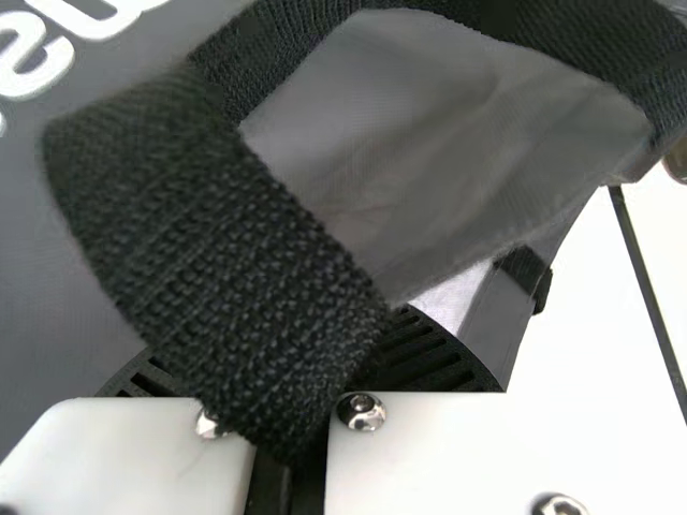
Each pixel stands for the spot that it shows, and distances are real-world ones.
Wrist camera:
Point 582,342 and point 596,365 sit about 24 mm from each other.
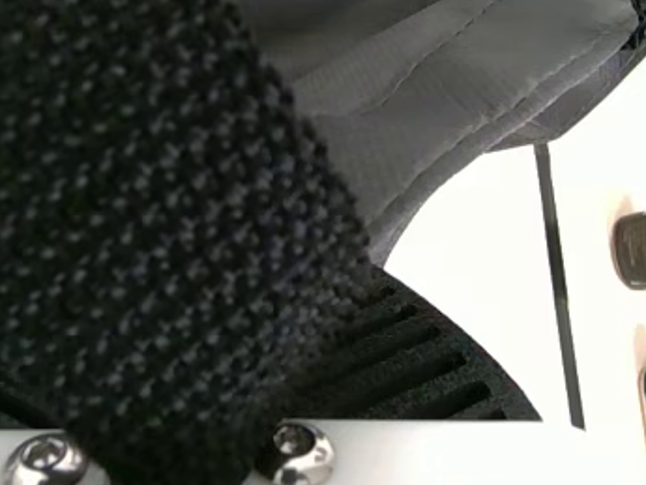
Point 482,285 and point 530,287 sit about 51 mm from each other.
